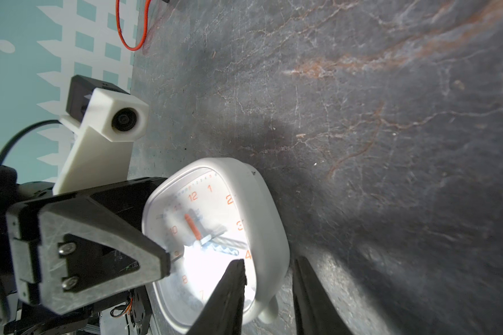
The alarm located at [212, 225] sideways from the fingers: how far in m? left: 0.039 meters
Give the along-axis distance from the fingertip plane to the alarm located at [212, 225]. Measure in m. 0.036 meters
